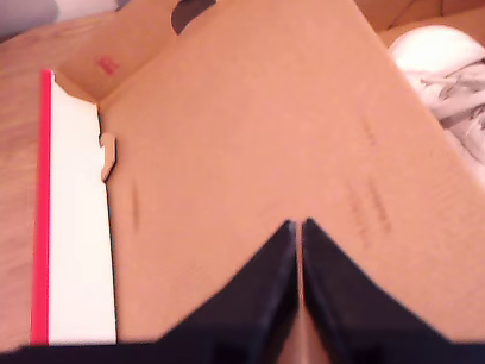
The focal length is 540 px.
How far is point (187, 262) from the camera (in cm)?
27.2
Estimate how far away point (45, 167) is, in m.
0.316
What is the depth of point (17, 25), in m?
0.498
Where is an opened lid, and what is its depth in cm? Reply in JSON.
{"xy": [284, 136], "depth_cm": 27.5}
